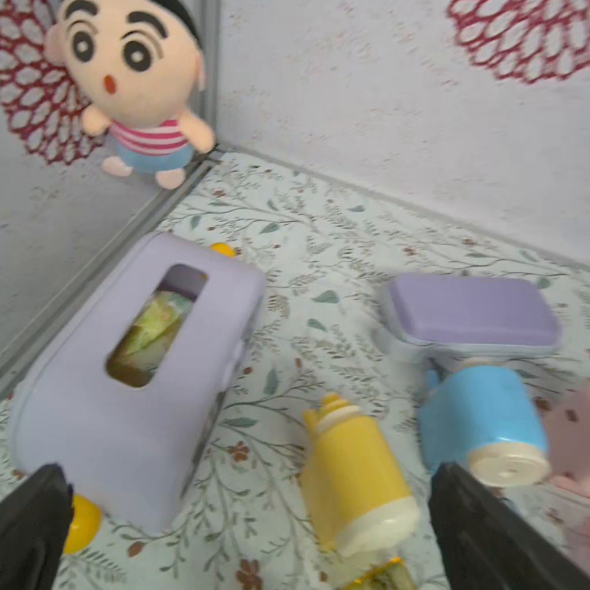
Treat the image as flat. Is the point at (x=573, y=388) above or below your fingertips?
Above.

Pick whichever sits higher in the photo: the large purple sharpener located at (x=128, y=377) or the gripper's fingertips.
The large purple sharpener located at (x=128, y=377).

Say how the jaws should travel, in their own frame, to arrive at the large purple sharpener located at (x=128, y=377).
8.3cm to the left; 8.0cm down; 12.4cm forward.

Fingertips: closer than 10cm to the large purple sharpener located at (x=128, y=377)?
No.

